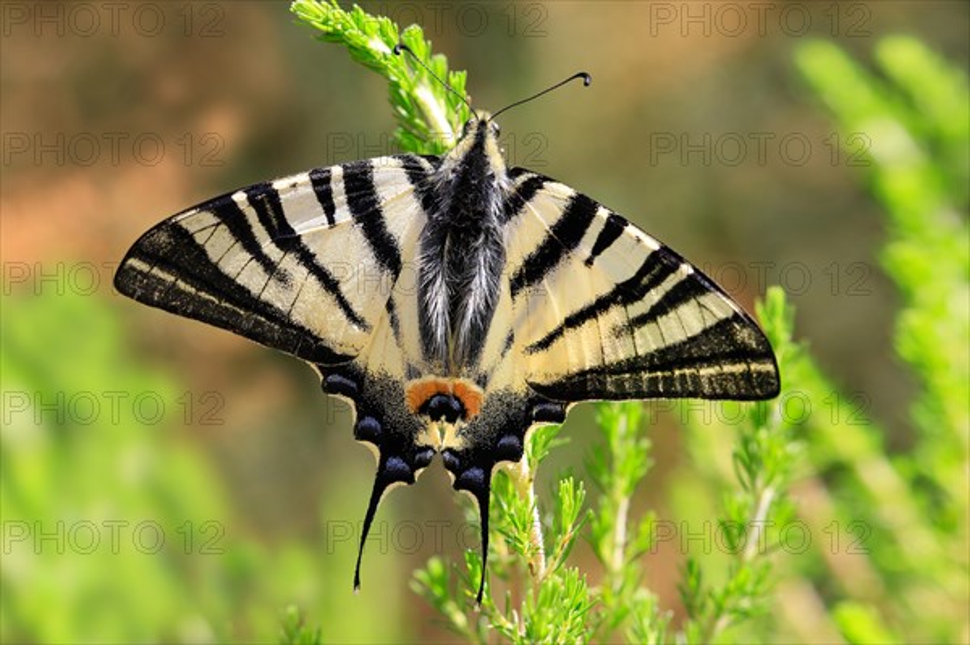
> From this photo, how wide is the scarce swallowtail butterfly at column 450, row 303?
7.0 cm.
